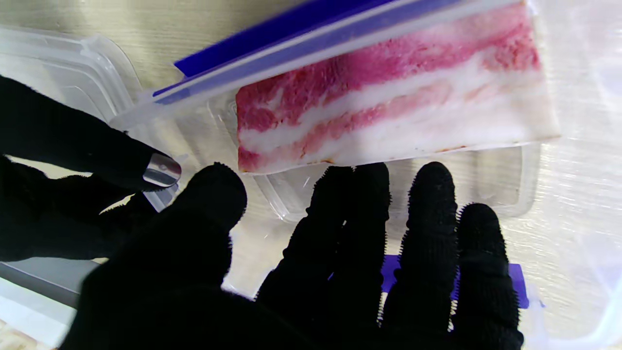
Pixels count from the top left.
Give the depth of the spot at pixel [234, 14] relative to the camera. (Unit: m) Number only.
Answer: 0.136
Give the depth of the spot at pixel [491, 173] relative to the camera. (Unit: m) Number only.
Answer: 0.139
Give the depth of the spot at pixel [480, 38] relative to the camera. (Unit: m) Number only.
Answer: 0.095
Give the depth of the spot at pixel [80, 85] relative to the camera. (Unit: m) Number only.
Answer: 0.205
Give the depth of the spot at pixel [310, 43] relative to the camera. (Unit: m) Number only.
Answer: 0.125
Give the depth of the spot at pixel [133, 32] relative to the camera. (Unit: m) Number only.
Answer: 0.163
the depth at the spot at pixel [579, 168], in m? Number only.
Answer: 0.123
